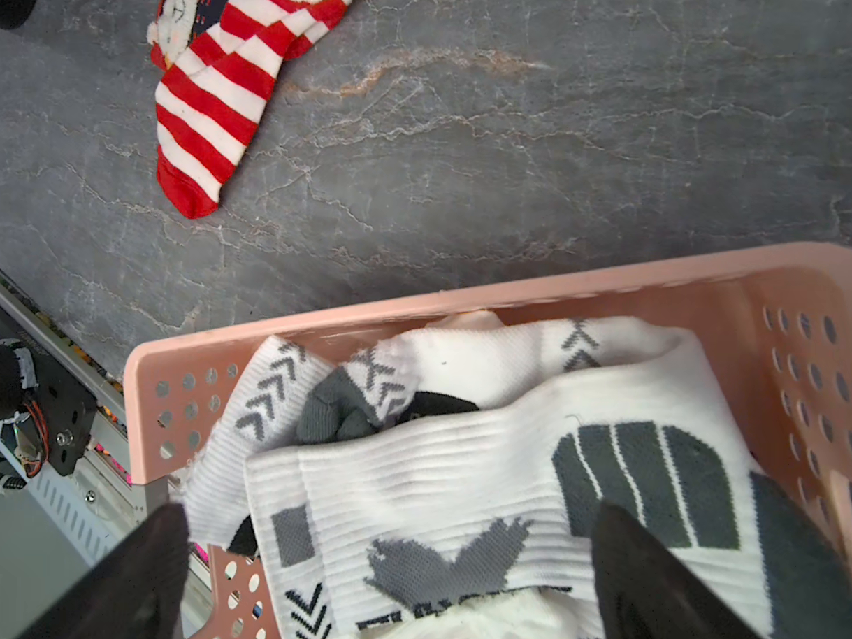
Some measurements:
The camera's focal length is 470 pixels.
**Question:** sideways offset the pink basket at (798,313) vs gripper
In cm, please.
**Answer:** right by 13.0 cm

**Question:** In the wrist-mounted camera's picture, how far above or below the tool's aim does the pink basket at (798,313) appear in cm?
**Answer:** up by 1.0 cm

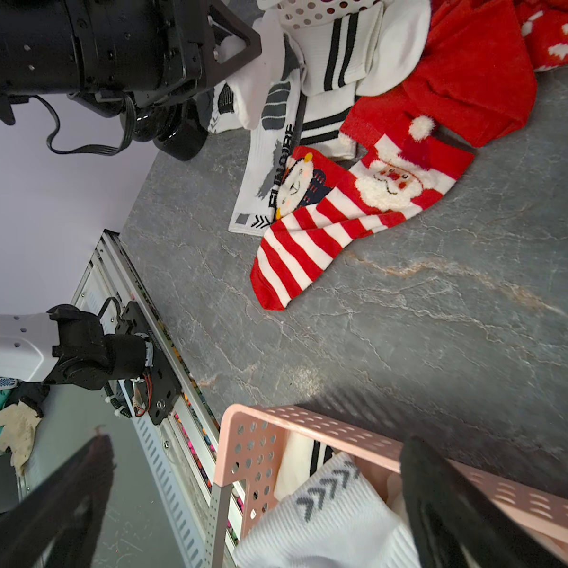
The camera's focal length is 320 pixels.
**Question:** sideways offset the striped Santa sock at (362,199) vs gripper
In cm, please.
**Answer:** right by 10.0 cm

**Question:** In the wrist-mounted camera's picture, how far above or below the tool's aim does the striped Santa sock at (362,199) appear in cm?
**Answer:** up by 1.4 cm

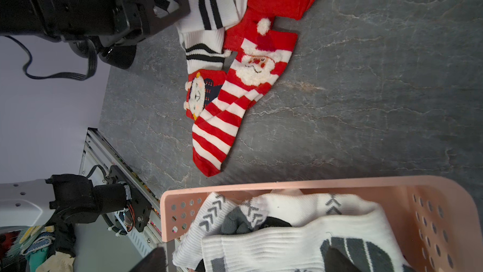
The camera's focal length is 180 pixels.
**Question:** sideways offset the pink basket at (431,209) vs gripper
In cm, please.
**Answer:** right by 13.9 cm

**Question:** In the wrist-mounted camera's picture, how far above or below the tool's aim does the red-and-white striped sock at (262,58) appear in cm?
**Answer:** up by 8.9 cm

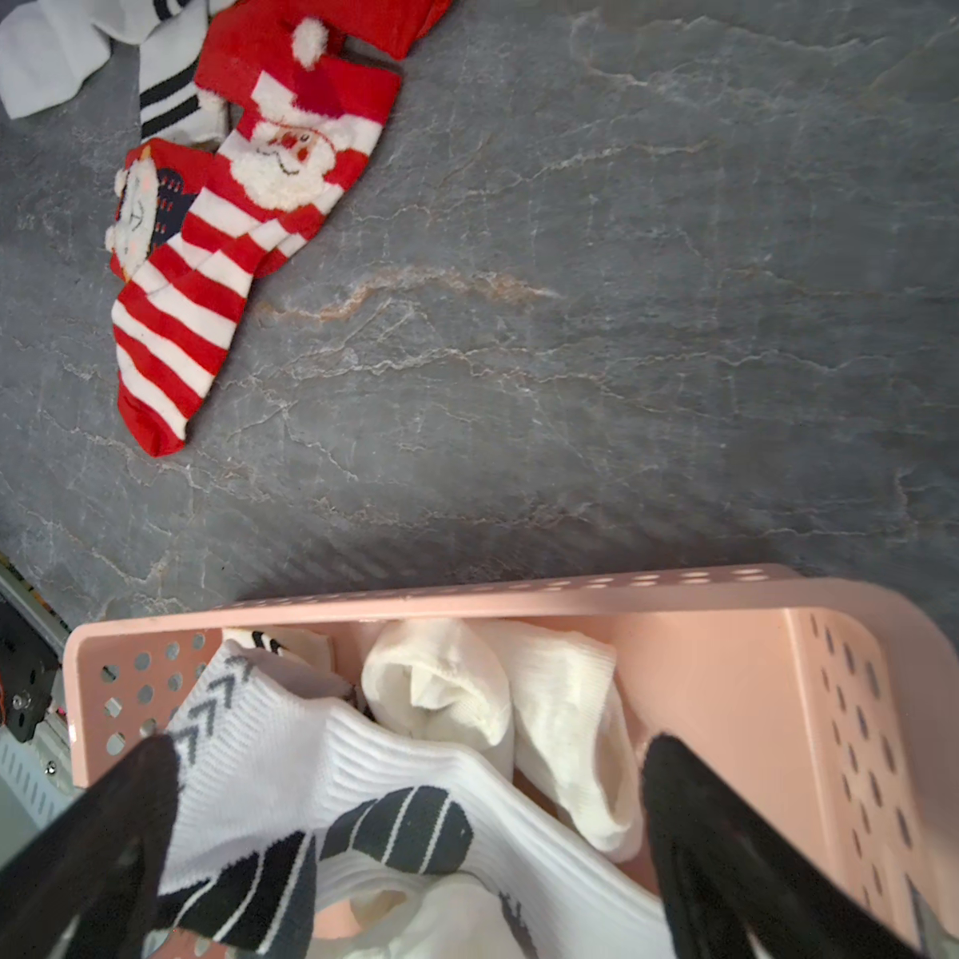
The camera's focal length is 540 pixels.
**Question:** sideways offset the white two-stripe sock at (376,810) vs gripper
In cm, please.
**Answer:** left by 1.0 cm

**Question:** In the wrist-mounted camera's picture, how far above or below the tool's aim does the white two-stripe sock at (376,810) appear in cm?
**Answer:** down by 9.2 cm

